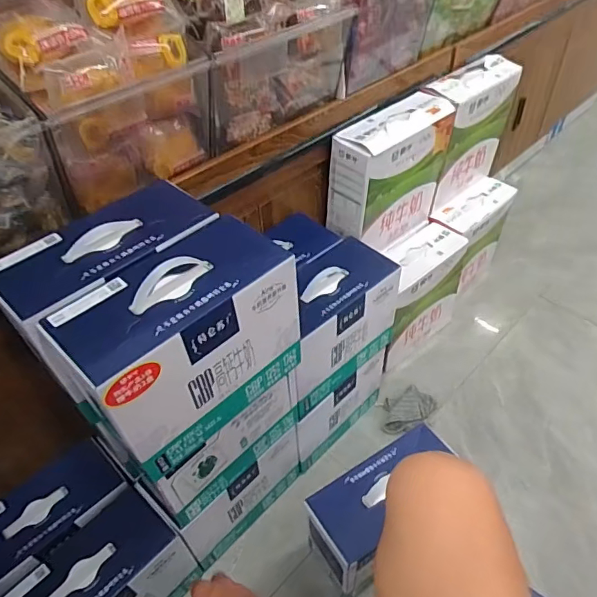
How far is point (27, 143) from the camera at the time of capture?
0.560 meters

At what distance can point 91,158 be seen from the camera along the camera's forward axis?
0.623 meters

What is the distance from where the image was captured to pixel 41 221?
0.657 metres

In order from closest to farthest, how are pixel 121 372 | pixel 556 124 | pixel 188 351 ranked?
pixel 121 372
pixel 188 351
pixel 556 124

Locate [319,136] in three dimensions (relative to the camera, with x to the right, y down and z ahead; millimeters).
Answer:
(40, -302, 931)

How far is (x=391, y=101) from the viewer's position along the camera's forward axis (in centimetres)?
100.8

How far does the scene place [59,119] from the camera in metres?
0.557

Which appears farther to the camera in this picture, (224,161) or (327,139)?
(327,139)

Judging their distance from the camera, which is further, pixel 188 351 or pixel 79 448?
pixel 79 448

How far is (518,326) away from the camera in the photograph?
128.3cm

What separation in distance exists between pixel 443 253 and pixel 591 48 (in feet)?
3.808

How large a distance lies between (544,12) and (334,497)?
52.88 inches

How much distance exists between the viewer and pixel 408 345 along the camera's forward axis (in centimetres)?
120.1

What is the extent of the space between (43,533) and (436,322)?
3.132 ft

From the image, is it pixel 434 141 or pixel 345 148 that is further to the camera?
pixel 434 141

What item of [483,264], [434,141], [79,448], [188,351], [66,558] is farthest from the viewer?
[483,264]

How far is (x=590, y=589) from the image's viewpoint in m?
0.827

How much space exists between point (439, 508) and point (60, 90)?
1.974 feet

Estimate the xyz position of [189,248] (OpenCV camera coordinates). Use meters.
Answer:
(-0.135, -0.061, 0.614)

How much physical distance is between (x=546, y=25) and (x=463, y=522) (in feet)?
4.691

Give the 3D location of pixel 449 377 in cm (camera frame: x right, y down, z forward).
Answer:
(37.7, 19.8, 120.1)

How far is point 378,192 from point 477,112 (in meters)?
0.316

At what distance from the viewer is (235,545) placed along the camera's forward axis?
0.942m
